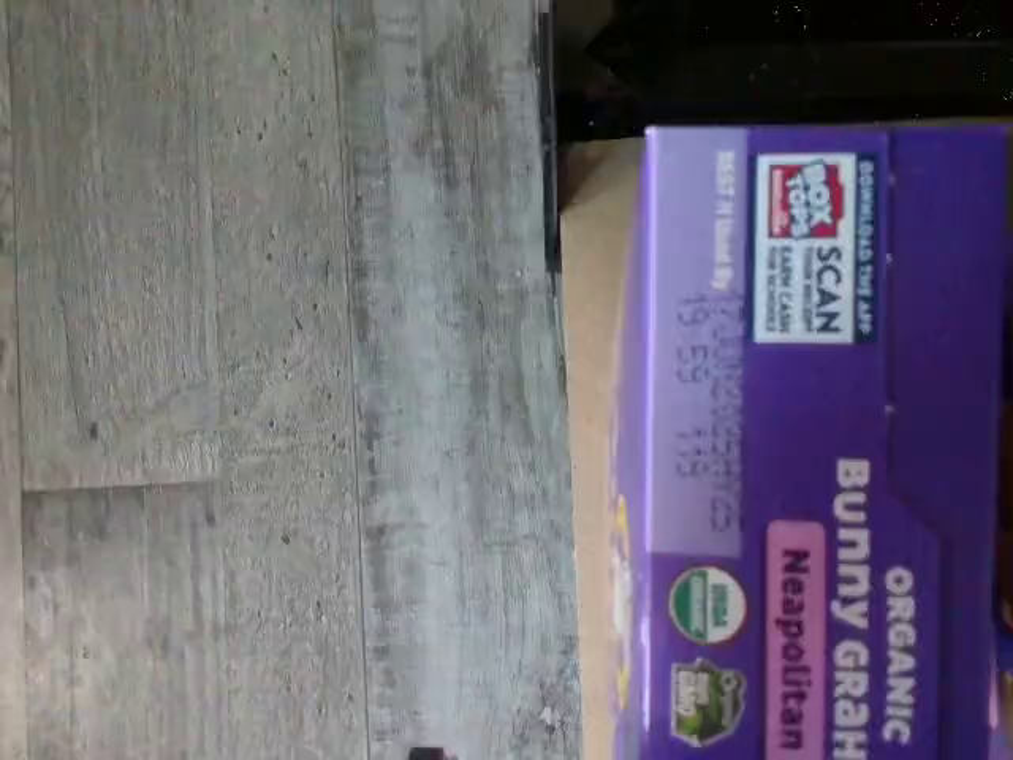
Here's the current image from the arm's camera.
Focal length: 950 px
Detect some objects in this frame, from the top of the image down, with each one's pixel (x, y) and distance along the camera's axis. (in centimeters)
- brown cardboard box: [597, 219], 33.0 cm
- purple cracker box: [806, 442], 12.3 cm

